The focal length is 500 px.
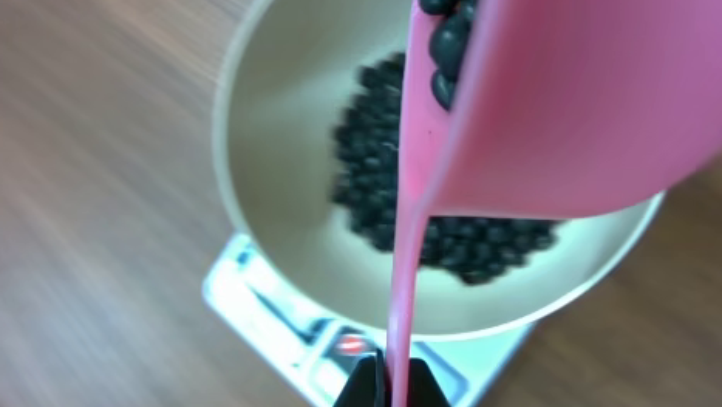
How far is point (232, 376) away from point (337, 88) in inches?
6.90

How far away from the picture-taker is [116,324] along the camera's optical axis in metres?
0.33

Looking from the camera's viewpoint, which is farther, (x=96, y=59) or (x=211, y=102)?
(x=96, y=59)

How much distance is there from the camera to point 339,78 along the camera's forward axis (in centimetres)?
24.8

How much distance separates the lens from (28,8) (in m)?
0.41

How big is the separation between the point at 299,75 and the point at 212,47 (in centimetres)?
13.9

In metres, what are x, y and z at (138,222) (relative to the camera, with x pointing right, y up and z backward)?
(-0.144, -0.012, -0.336)

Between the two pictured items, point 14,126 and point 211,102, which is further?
point 14,126

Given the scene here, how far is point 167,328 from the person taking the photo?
1.034 feet

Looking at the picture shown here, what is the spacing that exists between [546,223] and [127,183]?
0.891 feet

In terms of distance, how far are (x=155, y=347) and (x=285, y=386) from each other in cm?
9.0

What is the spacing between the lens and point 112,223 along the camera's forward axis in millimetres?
343

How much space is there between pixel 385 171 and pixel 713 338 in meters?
0.17

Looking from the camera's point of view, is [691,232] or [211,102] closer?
[691,232]

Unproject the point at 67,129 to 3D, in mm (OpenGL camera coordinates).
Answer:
(-209, 53, -370)

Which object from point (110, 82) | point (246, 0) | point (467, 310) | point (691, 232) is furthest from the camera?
point (110, 82)

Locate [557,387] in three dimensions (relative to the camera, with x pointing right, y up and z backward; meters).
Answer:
(0.097, -0.090, -0.240)

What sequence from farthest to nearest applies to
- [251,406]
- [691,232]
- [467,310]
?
[251,406] > [691,232] > [467,310]

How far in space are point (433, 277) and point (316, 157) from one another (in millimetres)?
80

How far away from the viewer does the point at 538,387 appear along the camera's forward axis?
243 mm

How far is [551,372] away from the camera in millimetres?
242

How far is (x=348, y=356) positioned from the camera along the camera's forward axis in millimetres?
256

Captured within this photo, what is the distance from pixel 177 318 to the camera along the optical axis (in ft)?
1.03
